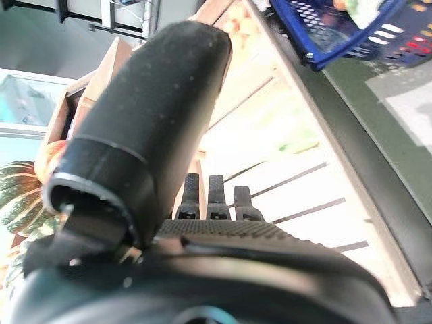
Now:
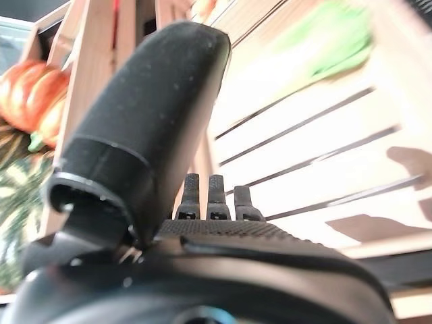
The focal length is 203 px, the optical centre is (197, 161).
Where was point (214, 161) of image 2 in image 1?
hidden
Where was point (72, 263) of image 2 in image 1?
on the gripper
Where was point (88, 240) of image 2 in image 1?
on the gripper
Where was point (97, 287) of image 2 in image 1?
on the gripper
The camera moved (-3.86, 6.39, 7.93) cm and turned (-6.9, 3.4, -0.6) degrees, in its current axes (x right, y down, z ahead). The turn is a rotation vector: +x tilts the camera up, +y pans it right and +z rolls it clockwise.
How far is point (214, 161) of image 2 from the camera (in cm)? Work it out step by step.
Match in image 1: hidden, so can't triangulate
Estimated depth ≈ 40.8 cm
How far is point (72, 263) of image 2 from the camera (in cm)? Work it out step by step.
Match in image 1: it moves with the camera, so can't triangulate
Estimated depth ≈ 4.7 cm
